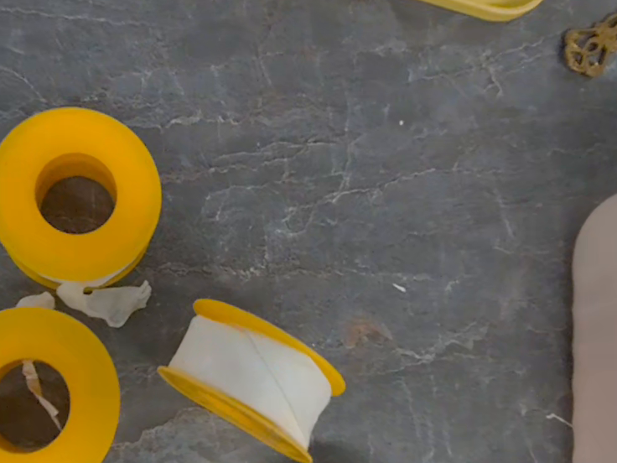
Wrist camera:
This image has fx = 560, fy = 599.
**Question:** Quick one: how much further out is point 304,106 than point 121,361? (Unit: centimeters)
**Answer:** by 5.3 cm

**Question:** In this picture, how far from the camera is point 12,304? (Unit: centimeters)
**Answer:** It's 19.0 cm away.

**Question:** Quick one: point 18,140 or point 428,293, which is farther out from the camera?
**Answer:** The more distant is point 428,293.

